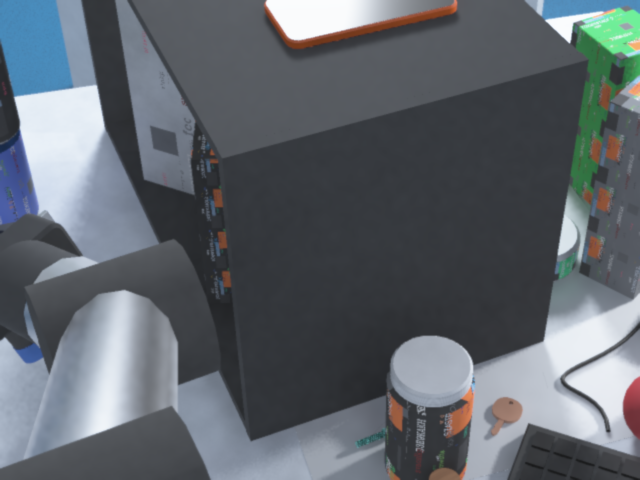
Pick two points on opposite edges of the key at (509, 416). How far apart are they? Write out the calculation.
True size ≈ 2.3 cm
Opposite edges: (494, 416), (520, 417)
Apparent size = √((520 − 494)² + (417 − 416)²) = 26 px
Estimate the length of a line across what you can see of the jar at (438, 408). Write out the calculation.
True size ≈ 6.7 cm
Opposite edges: (386, 407), (472, 409)
Apparent size = √((472 − 386)² + (409 − 407)²) = 86 px
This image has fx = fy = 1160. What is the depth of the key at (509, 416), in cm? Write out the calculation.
Depth = focal length × true size / apparent size = 1160 × 2.3 / 26 = 102.6 cm
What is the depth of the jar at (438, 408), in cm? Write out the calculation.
Depth = focal length × true size / apparent size = 1160 × 6.7 / 86 = 90.4 cm
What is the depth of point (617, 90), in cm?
112.2
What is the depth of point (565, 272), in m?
1.138
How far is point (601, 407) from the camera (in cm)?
102.0
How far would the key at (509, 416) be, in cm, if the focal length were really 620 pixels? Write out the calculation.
Depth = focal length × true size / apparent size = 620 × 2.3 / 26 = 54.8 cm
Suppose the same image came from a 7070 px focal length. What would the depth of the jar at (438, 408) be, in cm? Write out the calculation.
Depth = focal length × true size / apparent size = 7070 × 6.7 / 86 = 550.8 cm
